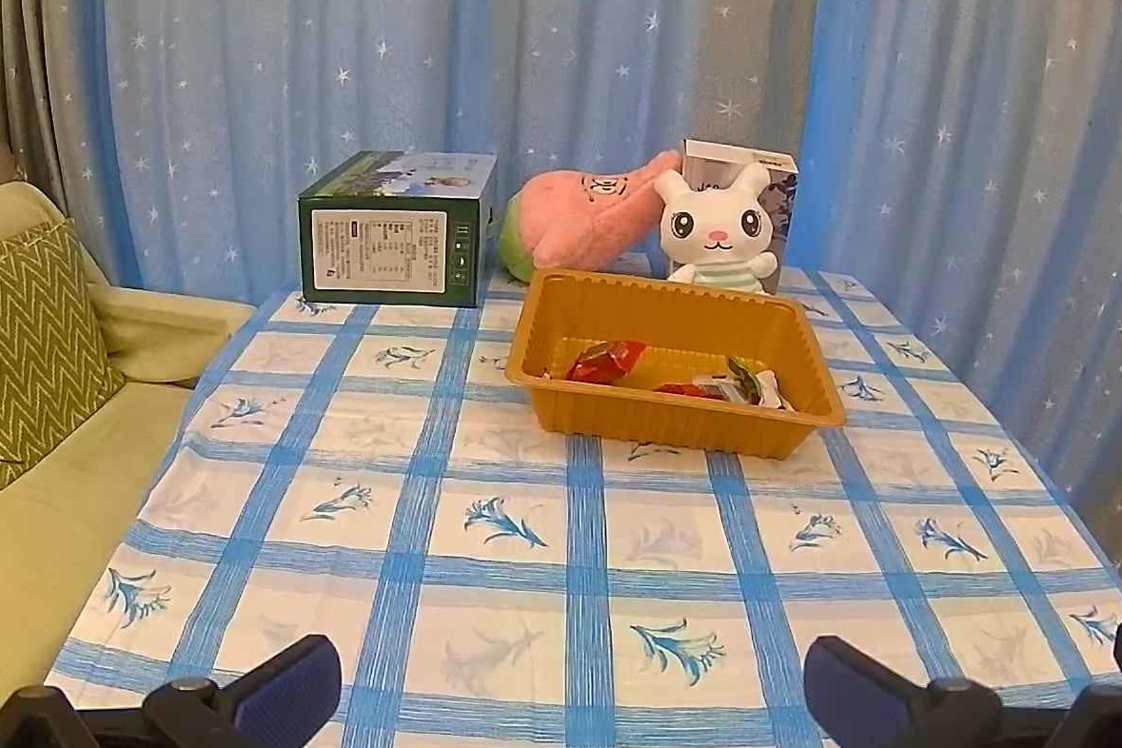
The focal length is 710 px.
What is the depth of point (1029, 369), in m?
1.006
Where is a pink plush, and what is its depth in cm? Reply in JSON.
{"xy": [568, 217], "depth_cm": 78.3}
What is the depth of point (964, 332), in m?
0.993
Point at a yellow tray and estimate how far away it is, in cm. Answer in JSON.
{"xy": [689, 324], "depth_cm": 70.2}
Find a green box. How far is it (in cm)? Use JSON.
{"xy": [393, 226], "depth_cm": 71.7}
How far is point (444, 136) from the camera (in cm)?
102.6
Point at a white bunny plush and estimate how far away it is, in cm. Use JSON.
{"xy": [716, 234], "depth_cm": 72.0}
